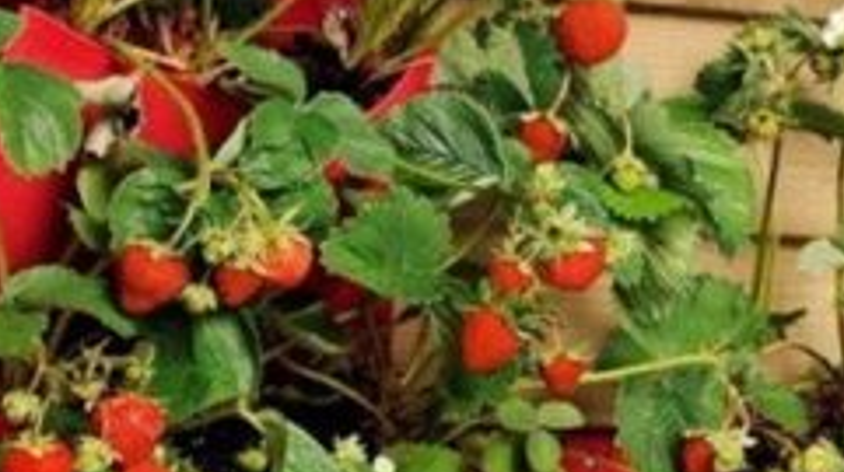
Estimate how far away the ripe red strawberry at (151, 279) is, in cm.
289.0
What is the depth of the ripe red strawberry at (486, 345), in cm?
299.8
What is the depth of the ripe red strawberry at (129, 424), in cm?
288.3
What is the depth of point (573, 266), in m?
2.99
